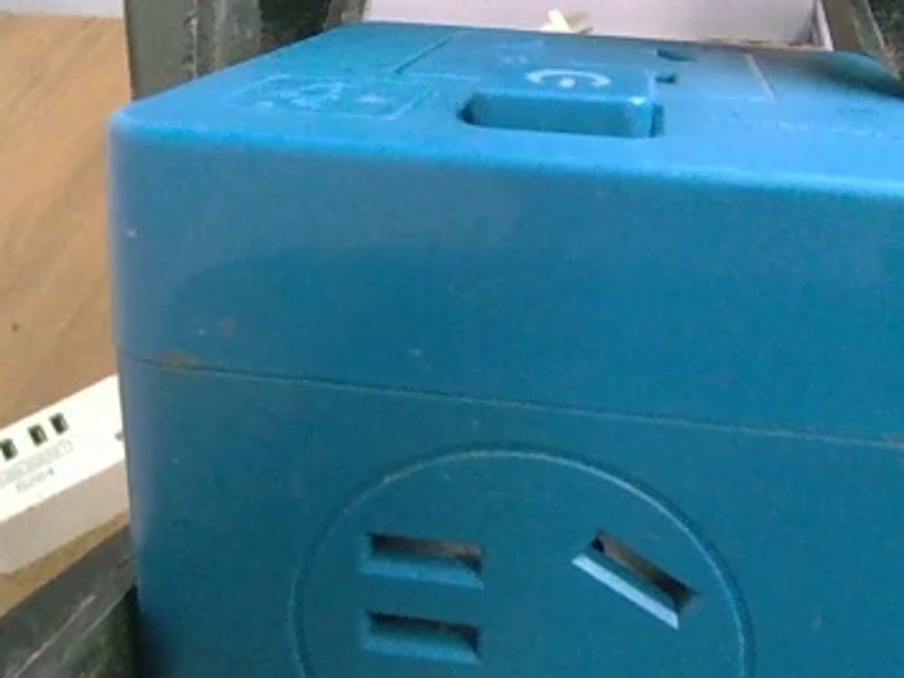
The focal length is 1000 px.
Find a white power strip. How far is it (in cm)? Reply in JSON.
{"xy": [39, 485], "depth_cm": 40.7}
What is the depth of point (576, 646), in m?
0.07
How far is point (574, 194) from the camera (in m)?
0.06
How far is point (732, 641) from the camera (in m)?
0.07
